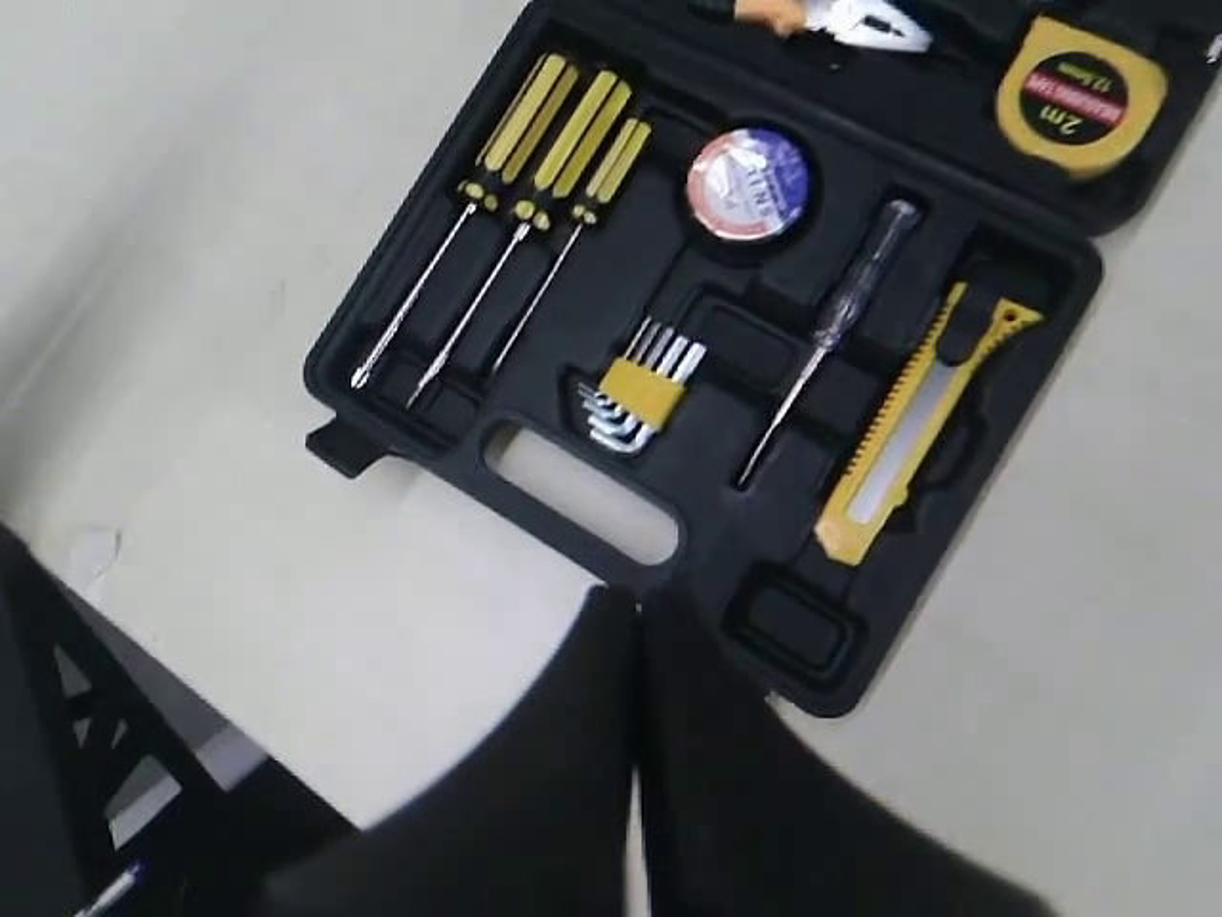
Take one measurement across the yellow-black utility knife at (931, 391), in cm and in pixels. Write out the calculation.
True span ≈ 12.5 cm
Edges: (819, 543), (1001, 298)
Span in the image = √((1001 - 819)² + (543 - 298)²) = 305 px
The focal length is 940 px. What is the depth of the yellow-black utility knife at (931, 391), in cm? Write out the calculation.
Distance = focal length · true span / span in the image = 940 · 12.5 / 305 = 38.5 cm
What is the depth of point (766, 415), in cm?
39.0
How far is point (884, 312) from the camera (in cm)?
38.9
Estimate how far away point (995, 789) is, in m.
0.37
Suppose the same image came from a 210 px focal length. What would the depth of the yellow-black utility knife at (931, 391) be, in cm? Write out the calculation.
Distance = focal length · true span / span in the image = 210 · 12.5 / 305 = 8.6 cm
